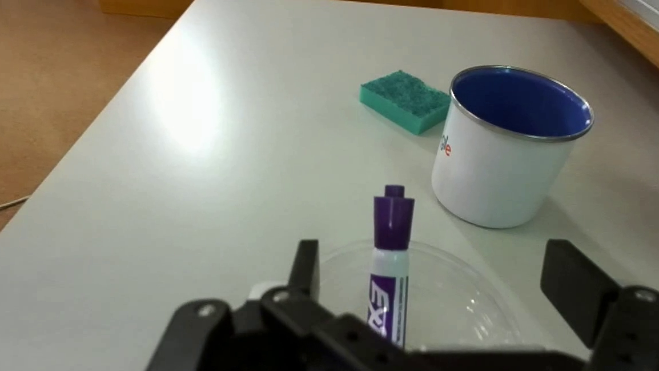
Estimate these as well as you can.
Operator: If a tool sweeps the purple cap located at 392,206 leftward in the camera image, does the purple cap located at 392,206 get closer to the cup?
Robot: no
Operator: If the camera focused exactly on the cup, would the purple cap located at 392,206 be blurred because it lies in front of the focus or behind the focus?
Robot: in front of the focus
Operator: If the gripper is at the image centre, which way, left or right, must it move in the image to reach the cup?
Robot: right
Operator: Is the claim 'the green sponge is nearer the camera than the purple cap located at 392,206' true?
Robot: no
Operator: Holding which one near the lens would let the robot see less of the scene, the cup or the purple cap located at 392,206?
Robot: the cup
